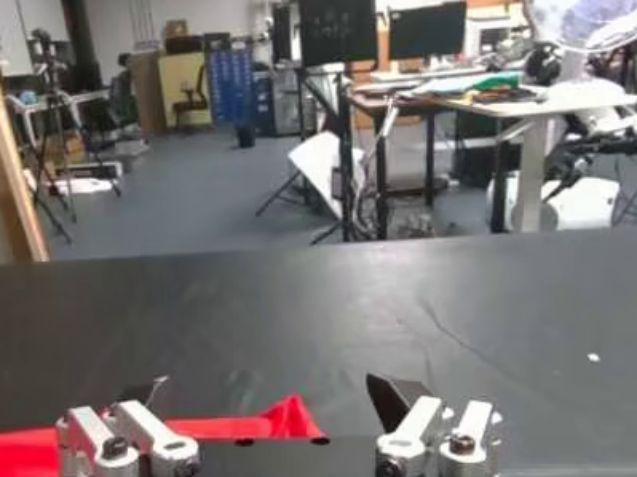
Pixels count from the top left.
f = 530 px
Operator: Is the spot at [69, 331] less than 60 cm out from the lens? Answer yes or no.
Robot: Yes.
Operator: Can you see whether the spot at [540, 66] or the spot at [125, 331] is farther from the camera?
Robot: Farther: the spot at [540, 66]
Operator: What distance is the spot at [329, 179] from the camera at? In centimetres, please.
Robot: Roughly 324.7 cm from the viewpoint.
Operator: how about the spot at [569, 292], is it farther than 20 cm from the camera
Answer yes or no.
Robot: Yes.
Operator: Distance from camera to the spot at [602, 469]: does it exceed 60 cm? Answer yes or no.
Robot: No.
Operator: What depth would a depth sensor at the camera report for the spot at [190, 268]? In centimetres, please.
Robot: Close to 55.3 cm.
